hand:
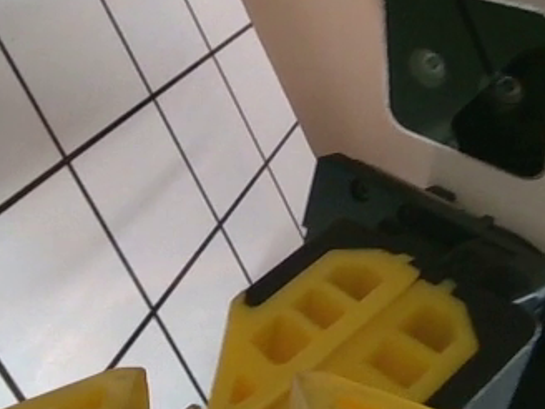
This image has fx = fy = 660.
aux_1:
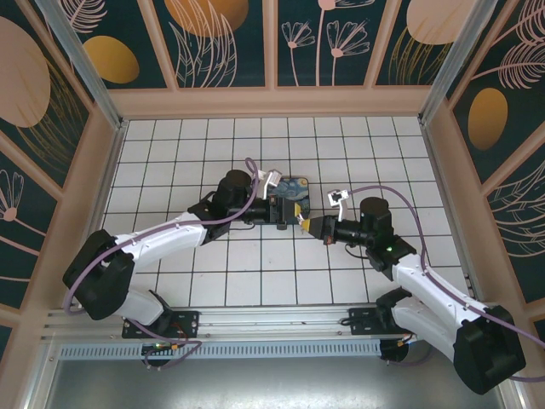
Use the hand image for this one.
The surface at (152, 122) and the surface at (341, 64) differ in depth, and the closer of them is the surface at (152, 122).
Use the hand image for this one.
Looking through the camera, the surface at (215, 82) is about 50.1 cm away.
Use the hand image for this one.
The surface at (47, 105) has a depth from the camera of 34.0 cm.
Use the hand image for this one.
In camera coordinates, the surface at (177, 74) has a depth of 45.9 cm.
